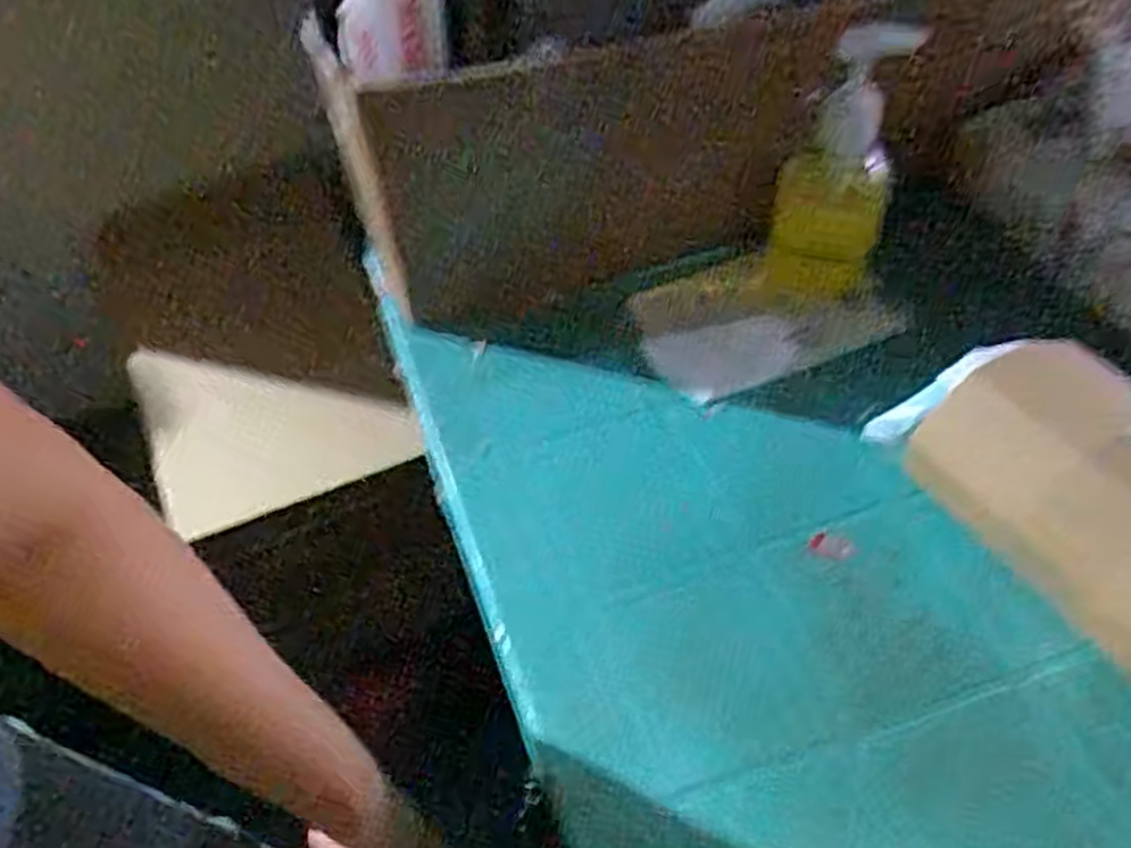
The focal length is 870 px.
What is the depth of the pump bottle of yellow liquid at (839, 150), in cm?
54.9
